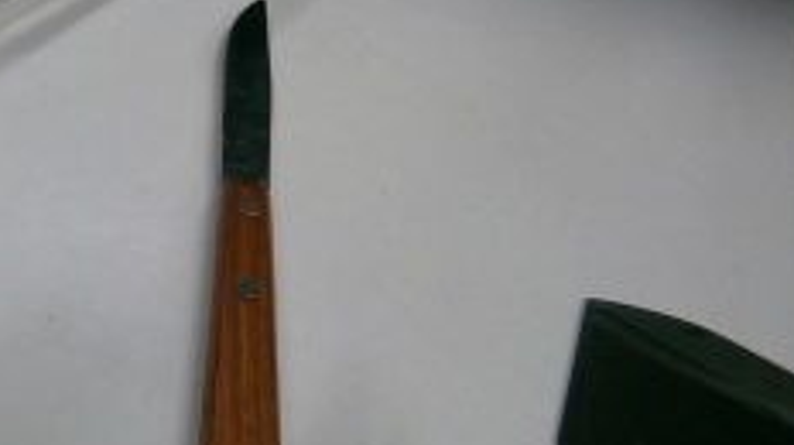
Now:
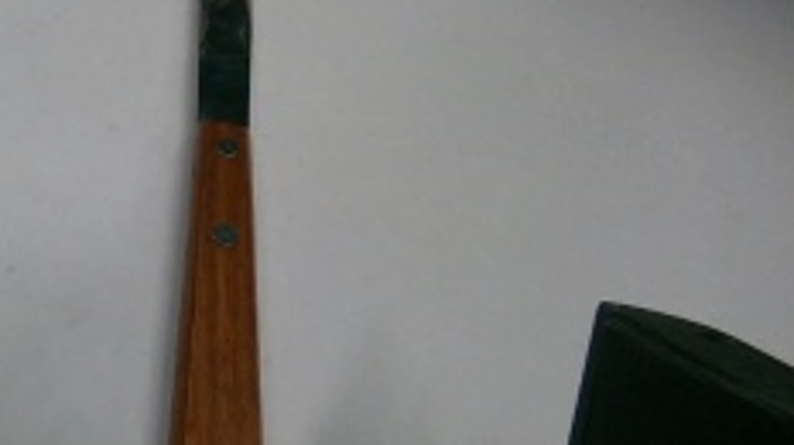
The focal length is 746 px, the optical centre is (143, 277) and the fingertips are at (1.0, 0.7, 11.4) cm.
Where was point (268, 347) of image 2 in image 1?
[288, 392]
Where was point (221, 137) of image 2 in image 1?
[244, 198]
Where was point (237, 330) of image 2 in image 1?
[259, 376]
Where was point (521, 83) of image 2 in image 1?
[529, 145]
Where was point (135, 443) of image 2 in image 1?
out of view
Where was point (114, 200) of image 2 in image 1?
[145, 256]
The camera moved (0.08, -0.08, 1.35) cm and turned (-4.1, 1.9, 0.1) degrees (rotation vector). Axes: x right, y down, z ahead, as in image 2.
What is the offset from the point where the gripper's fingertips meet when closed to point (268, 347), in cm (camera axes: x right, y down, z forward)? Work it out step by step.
Match in image 1: (288, 392)
Lens distortion: small
Without the rotation = (288, 392) rotated by (4.1, -1.9, -0.1) degrees = (262, 337)
Parallax in y = 337 - 347 = -10 px
Pixels from centre = 337 - 277 = 60 px
Depth = (focal length * move down - pixels from centre * move ahead) / parallax = (746 * (-0.08) - 60 * 1.35) / (-10) = (-59.68 - 81) / (-10) = -140.68 / (-10) = 14.1 cm
Right of the camera = (x - centre x) * depth / focal length = (268 - 143) * 14.1 / 746 = 2.4 cm
Down from the camera = (y - centre y) * depth / focal length = (347 - 277) * 14.1 / 746 = 1.3 cm
Offset = (right, down, depth) - fingertips = (2.4, 1.3, 14.1) - (1.0, 0.7, 11.4) = (1.4, 0.6, 2.7) cm
Would the fingertips close on that exact spot? no
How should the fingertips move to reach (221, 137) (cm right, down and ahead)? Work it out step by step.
Match in image 1: (244, 198)
Lens distortion: small
Without the rotation = (244, 198) rotated by (4.1, -1.9, -0.1) degrees = (220, 144)
Parallax in y = 144 - 137 = 7 px, too small to triangulate
Depth ~ 17.4 cm
Right of the camera = (x - centre x) * depth / focal length = (221 - 143) * 17.4 / 746 = 1.8 cm
Down from the camera = (y - centre y) * depth / focal length = (137 - 277) * 17.4 / 746 = -3.3 cm
Offset = (right, down, depth) - fingertips = (1.8, -3.3, 17.4) - (1.0, 0.7, 11.4) = (0.8, -4.0, 6.0) cm
Would the fingertips close on that exact spot? no
